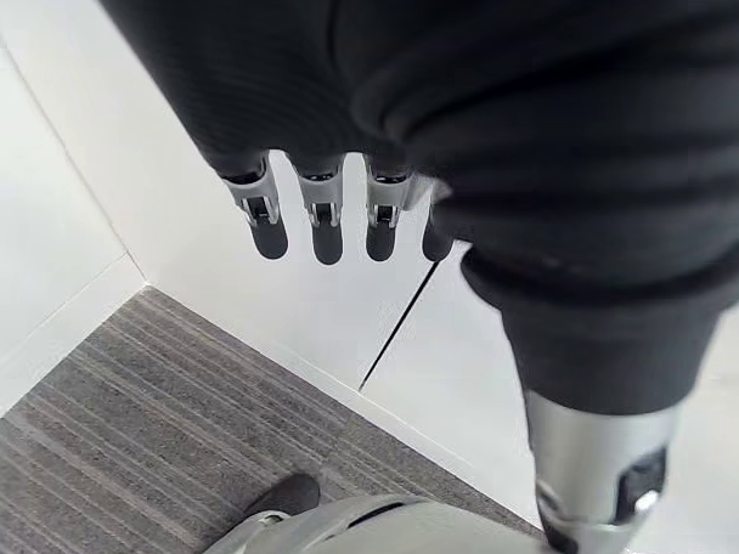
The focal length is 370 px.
Find the distance between point [22, 221] and the camera. [centimetres]
Around 40.1 cm
What's the depth to point [460, 66]? [centimetres]
Around 5.6 cm
What is the Euclidean distance between point [426, 548] and point [460, 66]? [centimetres]
Around 8.6 cm
Camera distance of point [618, 529]? [centimetres]
Around 5.7 cm
Find the distance between point [540, 436] and the camera. [centimetres]
Around 5.8 cm
Report the depth value at point [426, 548]. [centimetres]
Around 6.9 cm
Estimate the camera's range to point [229, 452]. [centimetres]
Around 55.3 cm
Estimate the camera's range to point [374, 359]. [centimetres]
Around 40.5 cm
